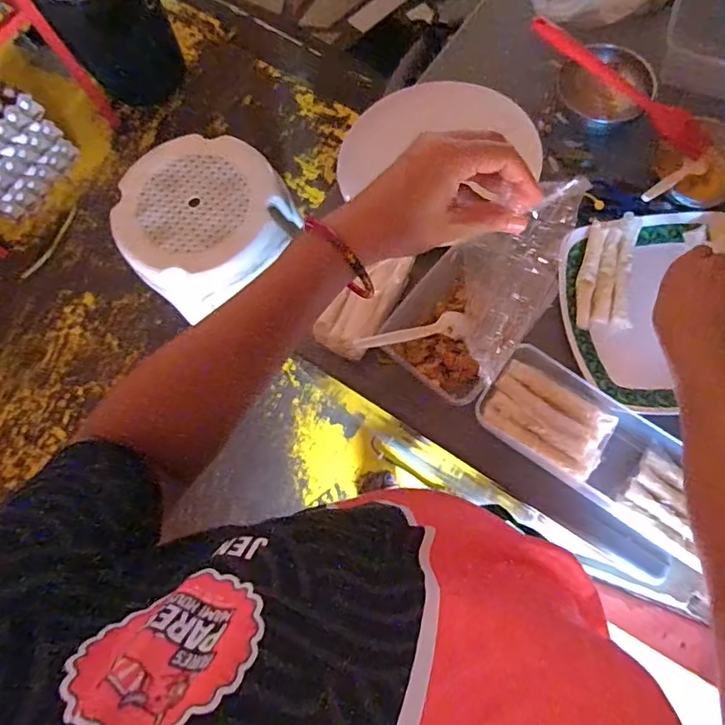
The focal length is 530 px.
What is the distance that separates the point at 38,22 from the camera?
57.59 inches

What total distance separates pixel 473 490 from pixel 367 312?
0.86 m

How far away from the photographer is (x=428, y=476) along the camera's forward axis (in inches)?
52.38

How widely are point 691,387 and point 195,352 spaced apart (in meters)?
0.38

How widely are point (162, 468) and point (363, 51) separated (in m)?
1.84

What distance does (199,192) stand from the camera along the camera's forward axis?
102.8 centimetres

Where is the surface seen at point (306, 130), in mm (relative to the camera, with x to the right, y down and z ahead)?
(-165, -741, 1667)

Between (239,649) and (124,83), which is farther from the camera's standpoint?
(124,83)

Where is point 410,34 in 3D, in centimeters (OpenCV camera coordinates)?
(17.9, -115.6, 178.6)

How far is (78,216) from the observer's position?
5.640ft

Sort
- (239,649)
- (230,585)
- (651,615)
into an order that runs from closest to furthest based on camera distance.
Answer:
(239,649), (230,585), (651,615)

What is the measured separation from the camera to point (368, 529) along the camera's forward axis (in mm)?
300

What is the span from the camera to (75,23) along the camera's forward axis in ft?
4.54

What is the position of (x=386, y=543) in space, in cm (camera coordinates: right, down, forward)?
(1.5, 9.7, 29.3)

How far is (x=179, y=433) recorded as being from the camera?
1.176 feet

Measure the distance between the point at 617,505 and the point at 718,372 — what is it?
0.17m

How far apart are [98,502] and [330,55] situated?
5.985ft

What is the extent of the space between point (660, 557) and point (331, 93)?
175.9 centimetres

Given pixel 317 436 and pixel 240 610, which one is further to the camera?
pixel 317 436

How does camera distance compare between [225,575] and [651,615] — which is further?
[651,615]

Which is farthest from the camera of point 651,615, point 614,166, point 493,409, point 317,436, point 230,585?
point 317,436

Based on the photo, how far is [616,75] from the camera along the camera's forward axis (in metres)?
0.59

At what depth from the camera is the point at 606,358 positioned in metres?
0.54
